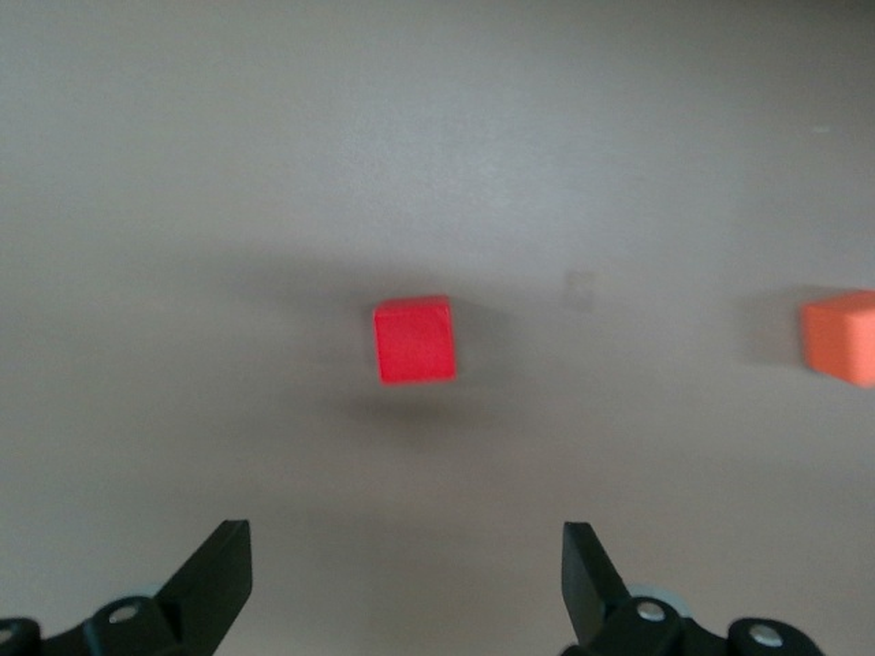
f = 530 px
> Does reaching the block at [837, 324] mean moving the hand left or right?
Right.
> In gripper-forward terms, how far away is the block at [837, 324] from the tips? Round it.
7 inches.
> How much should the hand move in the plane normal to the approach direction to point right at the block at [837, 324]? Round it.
Right 11 inches; up 2 inches.
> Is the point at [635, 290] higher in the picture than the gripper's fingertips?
Yes.
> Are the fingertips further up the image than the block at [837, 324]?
No.
